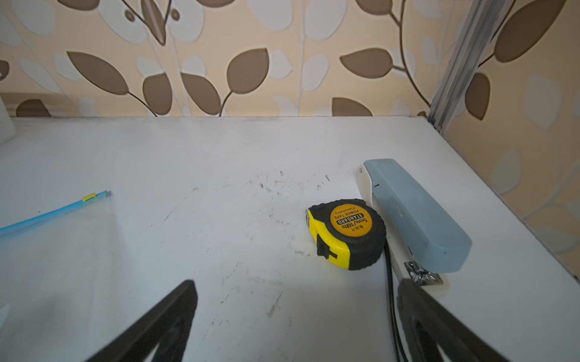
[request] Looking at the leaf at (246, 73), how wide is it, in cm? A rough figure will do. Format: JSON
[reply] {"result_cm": 9}
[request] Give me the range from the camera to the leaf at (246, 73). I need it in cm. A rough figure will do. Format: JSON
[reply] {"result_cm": 44}
